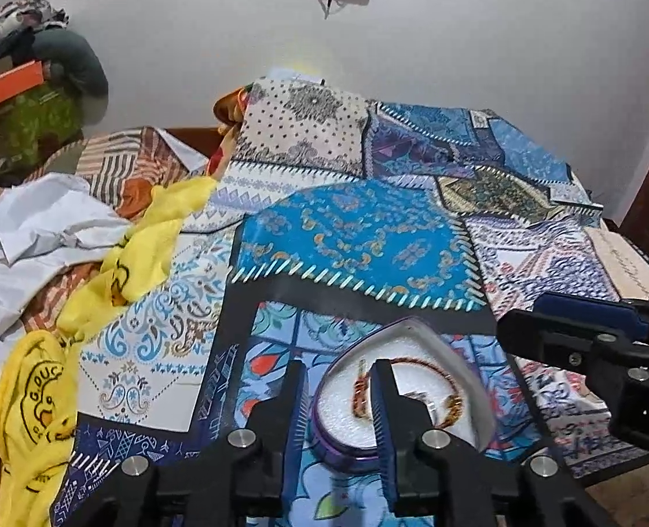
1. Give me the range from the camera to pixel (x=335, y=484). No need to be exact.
16 cm
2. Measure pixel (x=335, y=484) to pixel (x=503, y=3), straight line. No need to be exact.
172 cm
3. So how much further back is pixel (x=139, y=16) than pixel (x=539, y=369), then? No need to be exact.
87 cm
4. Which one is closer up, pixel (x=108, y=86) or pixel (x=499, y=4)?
Pixel (x=499, y=4)
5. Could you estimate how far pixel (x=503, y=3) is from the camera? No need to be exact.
107 cm
